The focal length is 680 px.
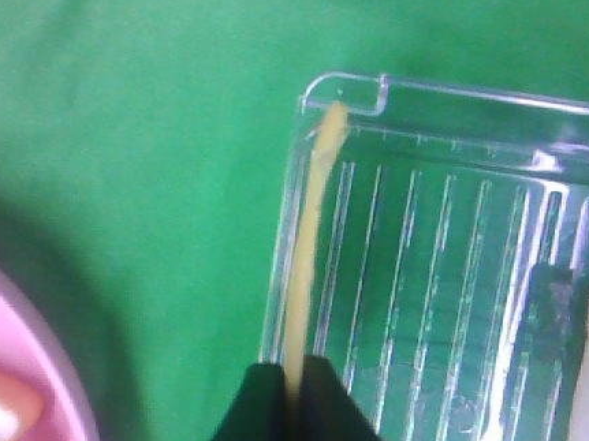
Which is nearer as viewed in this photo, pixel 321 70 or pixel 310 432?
pixel 310 432

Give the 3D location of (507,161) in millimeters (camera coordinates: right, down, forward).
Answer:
(69, -19, 224)

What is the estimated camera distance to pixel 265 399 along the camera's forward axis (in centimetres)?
10.0

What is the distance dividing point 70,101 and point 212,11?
0.055m

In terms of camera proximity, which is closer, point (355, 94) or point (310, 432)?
point (310, 432)

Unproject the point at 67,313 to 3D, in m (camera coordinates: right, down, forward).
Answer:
(-0.077, 0.031, 0.229)

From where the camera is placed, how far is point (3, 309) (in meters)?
0.191

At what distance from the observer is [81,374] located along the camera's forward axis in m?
0.230

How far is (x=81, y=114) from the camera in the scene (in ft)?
0.732

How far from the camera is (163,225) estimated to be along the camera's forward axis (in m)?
0.226

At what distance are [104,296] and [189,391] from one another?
0.043 m

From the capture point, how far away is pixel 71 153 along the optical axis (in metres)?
0.224

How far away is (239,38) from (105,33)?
1.70 inches

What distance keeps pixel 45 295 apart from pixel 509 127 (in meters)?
0.162

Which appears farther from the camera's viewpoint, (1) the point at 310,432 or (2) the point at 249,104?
(2) the point at 249,104

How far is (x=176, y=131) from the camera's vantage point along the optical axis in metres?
0.224

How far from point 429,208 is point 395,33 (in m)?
0.057

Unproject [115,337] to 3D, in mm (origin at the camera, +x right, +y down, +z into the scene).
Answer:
(-61, 40, 230)

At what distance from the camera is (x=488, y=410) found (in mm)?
229

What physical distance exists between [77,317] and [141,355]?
25mm

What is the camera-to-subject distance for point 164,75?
0.222 m
